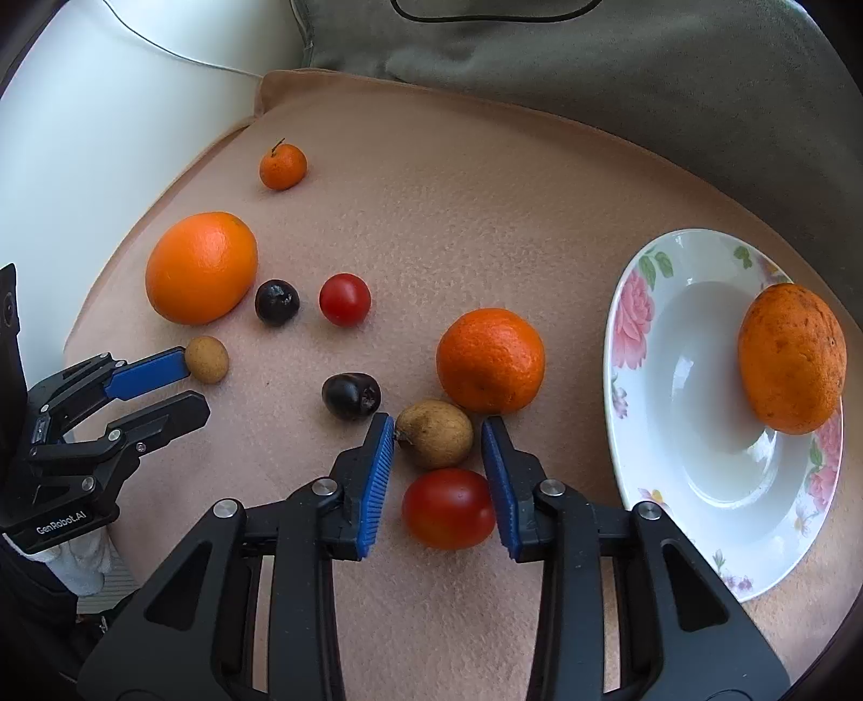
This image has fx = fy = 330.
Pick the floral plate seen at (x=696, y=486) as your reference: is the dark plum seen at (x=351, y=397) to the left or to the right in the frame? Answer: Left.
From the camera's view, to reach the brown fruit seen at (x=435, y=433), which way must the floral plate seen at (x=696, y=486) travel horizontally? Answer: Left.
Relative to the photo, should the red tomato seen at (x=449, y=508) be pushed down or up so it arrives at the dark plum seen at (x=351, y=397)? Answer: Up.
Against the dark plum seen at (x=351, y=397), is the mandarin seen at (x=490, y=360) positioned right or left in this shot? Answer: Right.
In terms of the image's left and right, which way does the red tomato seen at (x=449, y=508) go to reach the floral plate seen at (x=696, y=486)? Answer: Right.
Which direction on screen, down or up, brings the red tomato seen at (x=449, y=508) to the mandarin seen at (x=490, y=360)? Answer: Up.
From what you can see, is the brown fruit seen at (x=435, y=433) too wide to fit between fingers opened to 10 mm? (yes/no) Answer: Yes.
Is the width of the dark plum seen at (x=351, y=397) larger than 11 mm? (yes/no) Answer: Yes.
